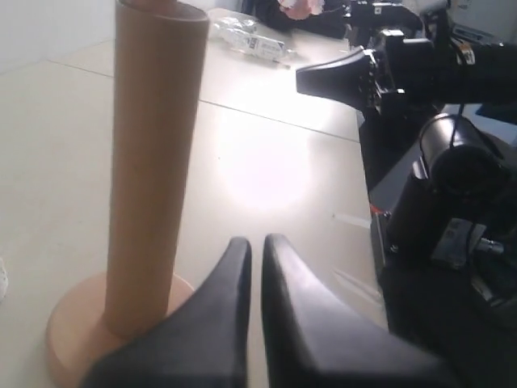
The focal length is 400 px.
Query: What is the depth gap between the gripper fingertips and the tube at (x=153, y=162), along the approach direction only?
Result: around 12.0 cm
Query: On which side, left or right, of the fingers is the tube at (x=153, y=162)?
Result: left
